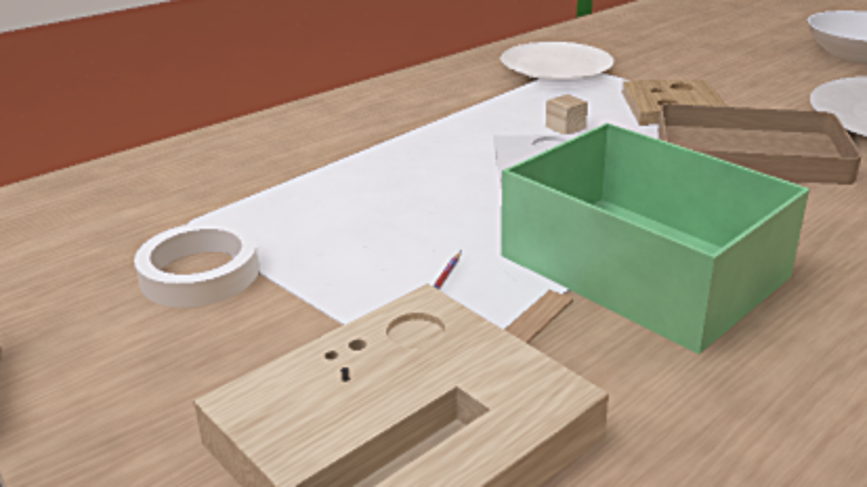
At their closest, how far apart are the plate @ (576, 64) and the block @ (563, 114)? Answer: About 11.9 cm
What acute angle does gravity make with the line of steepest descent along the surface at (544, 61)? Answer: About 89 degrees
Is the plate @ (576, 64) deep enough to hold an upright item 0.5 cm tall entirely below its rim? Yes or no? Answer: Yes
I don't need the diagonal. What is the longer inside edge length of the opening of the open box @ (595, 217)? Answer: About 19.6 cm
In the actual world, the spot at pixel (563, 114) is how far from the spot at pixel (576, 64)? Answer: About 25.8 cm
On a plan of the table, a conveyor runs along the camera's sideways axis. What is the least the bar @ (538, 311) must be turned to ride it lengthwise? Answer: About 52 degrees
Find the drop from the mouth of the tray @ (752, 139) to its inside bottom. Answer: About 2.7 cm
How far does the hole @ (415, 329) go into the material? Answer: About 0.7 cm
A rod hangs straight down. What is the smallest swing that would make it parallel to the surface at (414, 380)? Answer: About 90 degrees
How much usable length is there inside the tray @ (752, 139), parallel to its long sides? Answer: About 19.5 cm
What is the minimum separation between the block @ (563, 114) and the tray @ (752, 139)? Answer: About 8.4 cm
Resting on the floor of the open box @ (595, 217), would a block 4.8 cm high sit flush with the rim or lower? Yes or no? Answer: Yes
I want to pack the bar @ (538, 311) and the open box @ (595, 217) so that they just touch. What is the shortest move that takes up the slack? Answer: About 1.1 cm
